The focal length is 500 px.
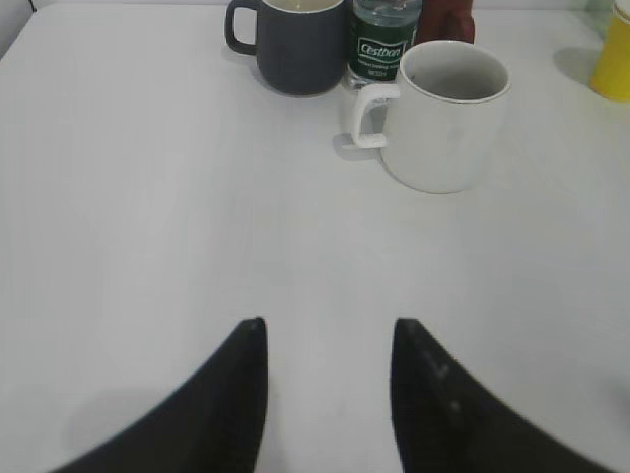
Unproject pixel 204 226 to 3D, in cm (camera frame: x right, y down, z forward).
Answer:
(-8.2, -0.7, 37.0)

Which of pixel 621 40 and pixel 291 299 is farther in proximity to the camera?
pixel 621 40

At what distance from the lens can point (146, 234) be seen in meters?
0.363

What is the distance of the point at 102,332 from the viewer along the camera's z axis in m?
0.314

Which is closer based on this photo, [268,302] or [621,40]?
[268,302]

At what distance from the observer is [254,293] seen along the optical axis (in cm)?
33.4

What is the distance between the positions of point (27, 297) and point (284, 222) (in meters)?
0.176

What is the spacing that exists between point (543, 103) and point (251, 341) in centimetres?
46.6

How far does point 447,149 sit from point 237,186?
0.164 metres

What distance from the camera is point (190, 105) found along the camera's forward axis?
46.4 cm

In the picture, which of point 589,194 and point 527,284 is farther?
point 589,194

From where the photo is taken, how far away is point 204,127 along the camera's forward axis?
0.444 meters

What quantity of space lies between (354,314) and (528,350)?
10.8 centimetres

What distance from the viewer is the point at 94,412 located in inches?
11.13

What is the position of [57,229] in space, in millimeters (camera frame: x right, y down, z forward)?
(-186, -5, 365)

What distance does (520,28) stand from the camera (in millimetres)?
569

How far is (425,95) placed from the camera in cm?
34.5

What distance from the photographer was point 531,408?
290 mm

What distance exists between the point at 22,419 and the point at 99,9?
47.3 cm

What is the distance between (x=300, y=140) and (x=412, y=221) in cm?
12.7

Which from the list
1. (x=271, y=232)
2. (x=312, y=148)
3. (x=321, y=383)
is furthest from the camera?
(x=312, y=148)

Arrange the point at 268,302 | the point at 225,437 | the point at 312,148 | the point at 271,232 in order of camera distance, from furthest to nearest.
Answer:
the point at 312,148
the point at 271,232
the point at 268,302
the point at 225,437

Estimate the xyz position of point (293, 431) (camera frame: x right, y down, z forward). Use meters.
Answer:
(-0.012, 0.107, 0.278)
